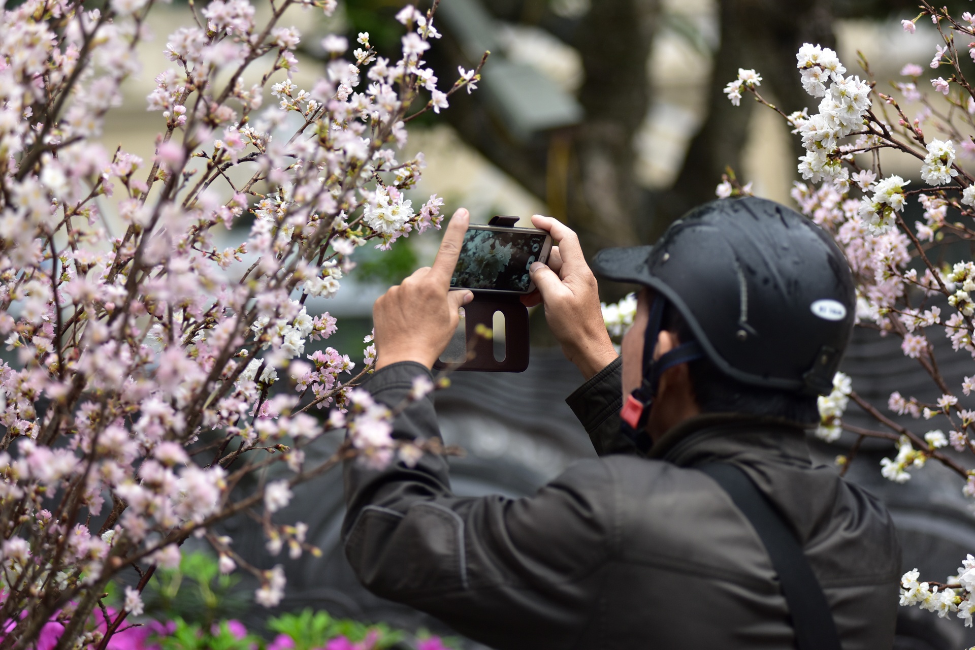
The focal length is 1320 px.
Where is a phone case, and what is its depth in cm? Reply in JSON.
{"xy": [485, 317], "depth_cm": 143.8}
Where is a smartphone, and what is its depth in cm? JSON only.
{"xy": [500, 258], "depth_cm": 141.9}
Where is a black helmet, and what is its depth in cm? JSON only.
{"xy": [751, 290], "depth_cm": 120.1}
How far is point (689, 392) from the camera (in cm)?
123.4
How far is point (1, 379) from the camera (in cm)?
131.6
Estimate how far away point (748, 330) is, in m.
1.19
